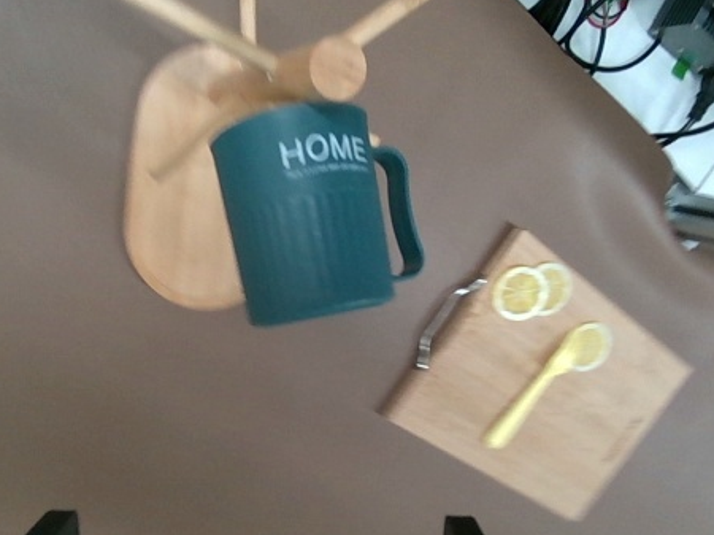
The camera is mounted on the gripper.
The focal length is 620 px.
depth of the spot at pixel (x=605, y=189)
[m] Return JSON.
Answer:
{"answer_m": 0.673}
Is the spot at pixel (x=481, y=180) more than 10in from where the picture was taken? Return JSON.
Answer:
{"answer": true}
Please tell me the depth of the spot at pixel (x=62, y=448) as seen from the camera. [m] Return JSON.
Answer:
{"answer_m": 0.526}
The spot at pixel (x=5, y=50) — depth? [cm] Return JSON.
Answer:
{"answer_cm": 44.6}
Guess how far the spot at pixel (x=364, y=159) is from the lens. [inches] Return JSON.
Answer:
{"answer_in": 11.9}
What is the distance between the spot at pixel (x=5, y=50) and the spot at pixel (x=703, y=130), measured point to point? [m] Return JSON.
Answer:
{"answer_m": 0.667}
